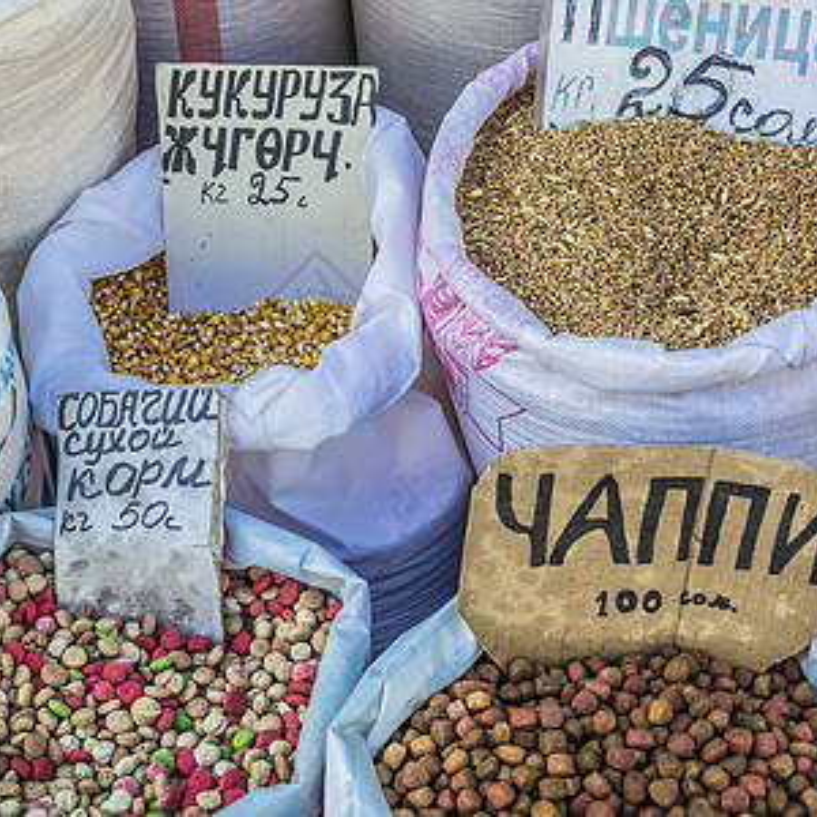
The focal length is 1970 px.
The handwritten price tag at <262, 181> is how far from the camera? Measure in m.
2.062 meters.
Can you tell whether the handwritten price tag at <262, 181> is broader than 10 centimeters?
Yes.
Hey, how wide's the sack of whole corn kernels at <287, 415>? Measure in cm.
48.0 centimeters.
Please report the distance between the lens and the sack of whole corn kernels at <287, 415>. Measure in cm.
183.1 centimeters.
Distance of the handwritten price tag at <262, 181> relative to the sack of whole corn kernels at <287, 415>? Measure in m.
0.337 meters.
